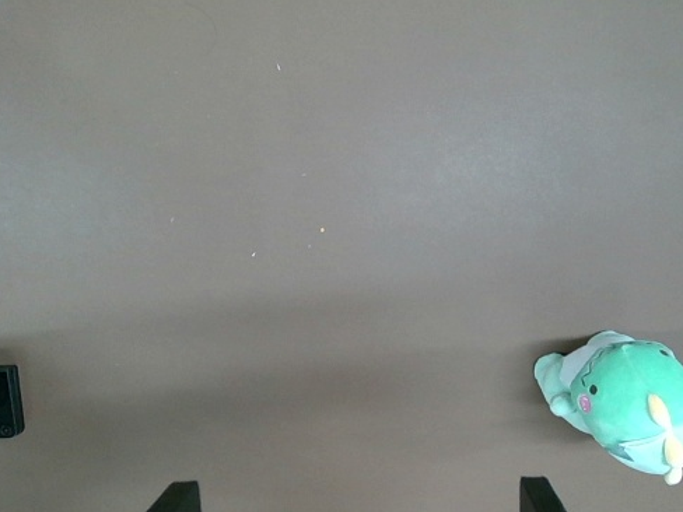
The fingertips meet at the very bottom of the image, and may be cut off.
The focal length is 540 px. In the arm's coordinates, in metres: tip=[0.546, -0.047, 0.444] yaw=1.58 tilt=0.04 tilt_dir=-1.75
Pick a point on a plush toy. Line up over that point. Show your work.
Plush toy: pixel (622, 388)
Where the gripper would land: (397, 301)
Gap right in the picture ≈ 0.188 m
Gap up in the picture ≈ -0.052 m
Picture right, in the arm's axes = (cos(yaw), sin(yaw)) = (cos(1.58), sin(1.58)) = (-0.009, 1.000)
Picture up, in the arm's axes = (-sin(yaw), cos(yaw)) = (-1.000, -0.009)
Move = gap right × picture right + gap up × picture up = 0.188 × (-0.009, 1.000) + (-0.052) × (-1.000, -0.009) = (0.050, 0.188) m
Target = tip + move = (0.546, -0.047) + (0.050, 0.188) = (0.596, 0.141) m
Length of the move = √(0.050² + 0.188²) = 0.195 m
Lined up before the move (within 0.02 m)? 0.195 ≥ 0.02, so no
